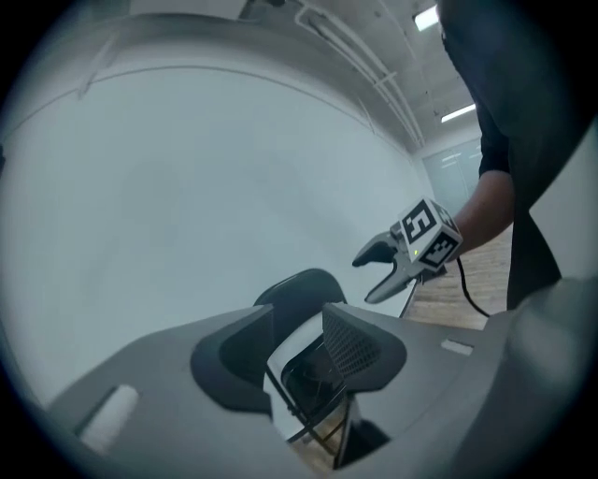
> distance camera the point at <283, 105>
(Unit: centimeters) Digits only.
66.2
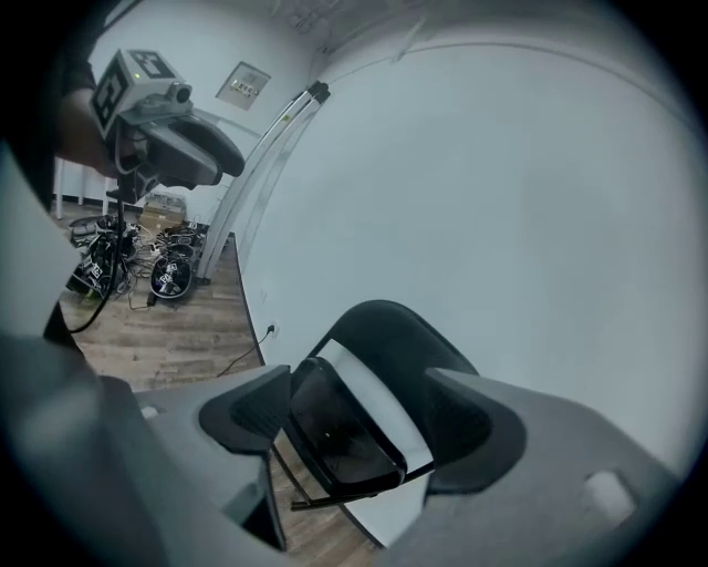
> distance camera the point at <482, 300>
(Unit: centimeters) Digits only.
28.7
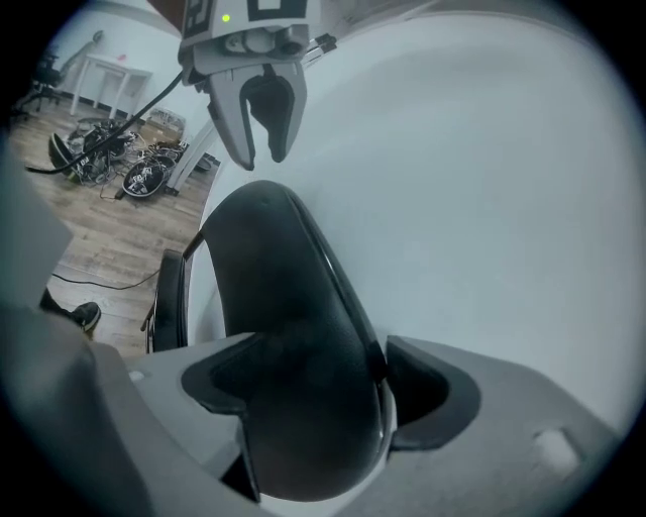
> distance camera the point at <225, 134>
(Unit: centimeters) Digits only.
10.6
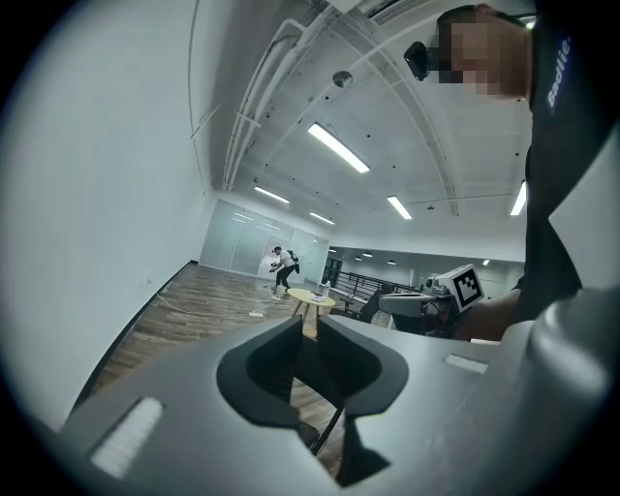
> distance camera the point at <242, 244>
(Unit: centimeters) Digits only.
450.5
